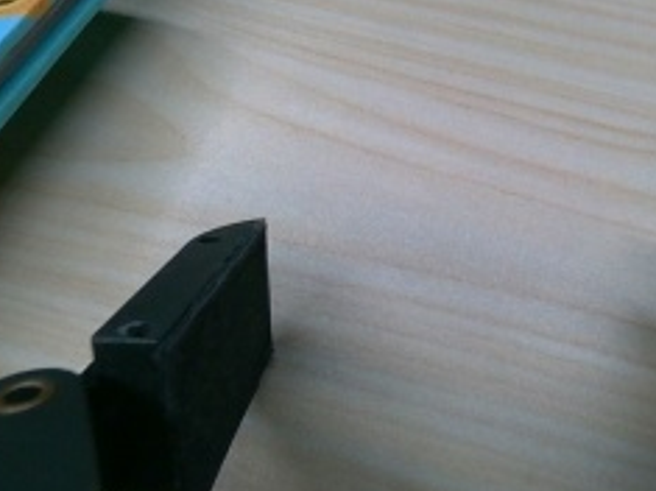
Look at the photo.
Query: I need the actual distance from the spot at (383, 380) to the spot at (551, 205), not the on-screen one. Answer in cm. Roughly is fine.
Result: 5 cm
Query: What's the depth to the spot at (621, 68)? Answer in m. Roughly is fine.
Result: 0.13 m
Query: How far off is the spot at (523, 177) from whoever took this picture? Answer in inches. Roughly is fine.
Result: 5 in
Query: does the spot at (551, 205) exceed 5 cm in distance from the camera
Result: Yes
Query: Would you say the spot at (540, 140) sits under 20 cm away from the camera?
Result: Yes
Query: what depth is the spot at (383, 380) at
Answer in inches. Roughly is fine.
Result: 4 in
